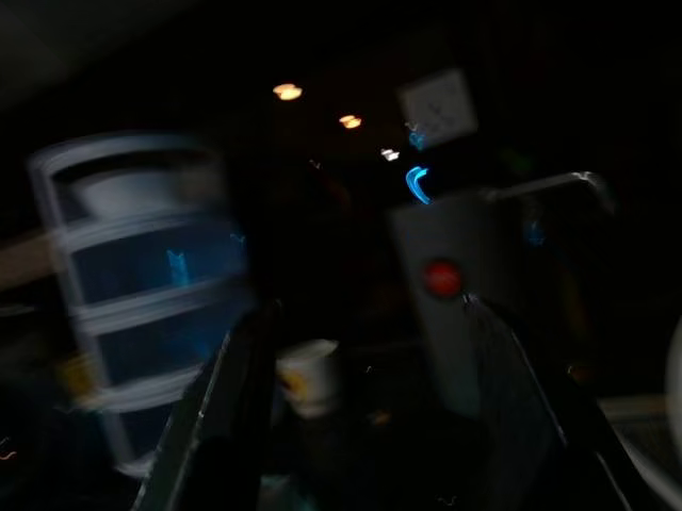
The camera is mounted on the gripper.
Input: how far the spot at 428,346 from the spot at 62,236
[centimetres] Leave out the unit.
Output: 44.3
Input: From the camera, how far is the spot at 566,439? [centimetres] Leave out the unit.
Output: 6.3
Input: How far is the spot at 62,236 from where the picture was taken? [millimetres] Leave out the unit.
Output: 504
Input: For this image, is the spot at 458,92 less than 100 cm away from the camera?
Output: yes
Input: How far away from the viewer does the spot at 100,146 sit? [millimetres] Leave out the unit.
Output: 498
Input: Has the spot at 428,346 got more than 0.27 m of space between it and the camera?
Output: yes
